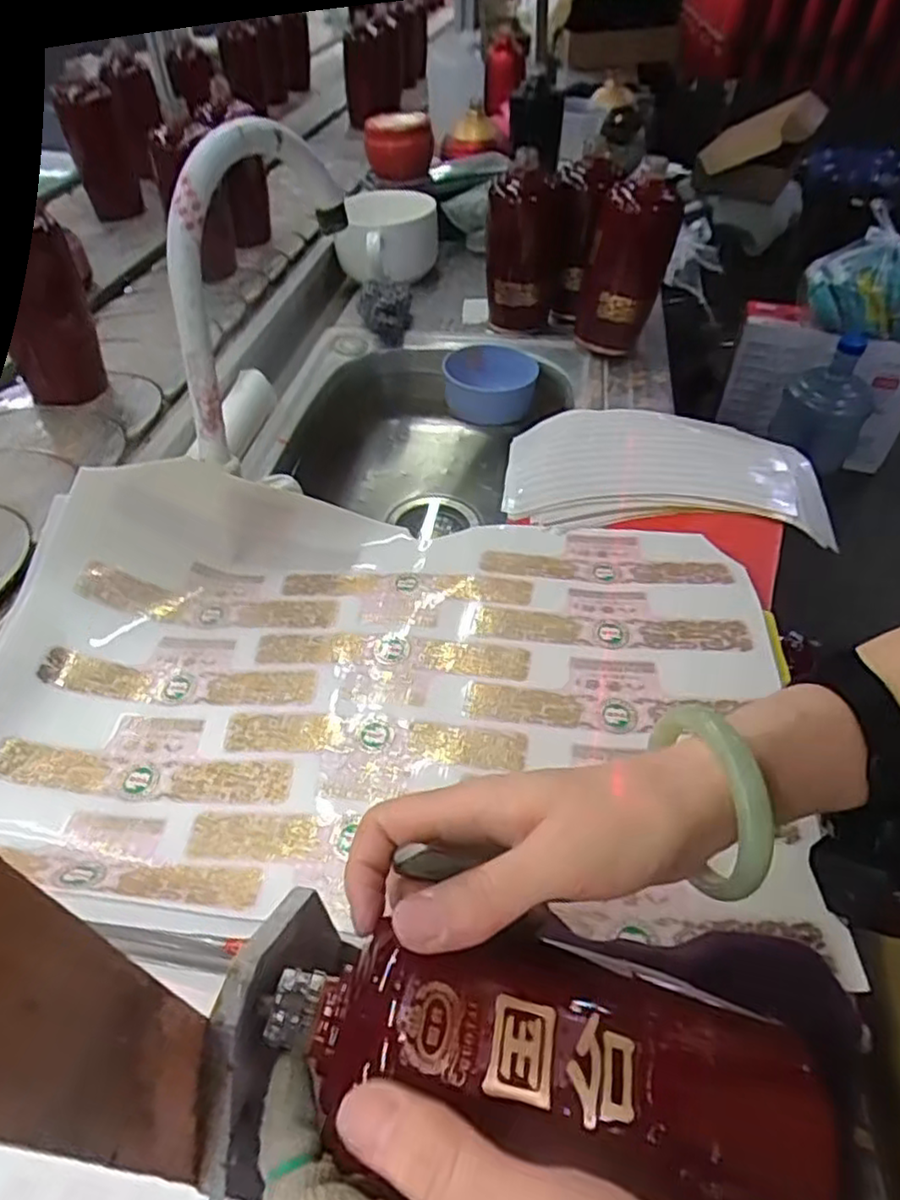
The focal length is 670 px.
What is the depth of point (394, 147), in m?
0.94
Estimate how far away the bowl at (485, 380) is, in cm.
79.4
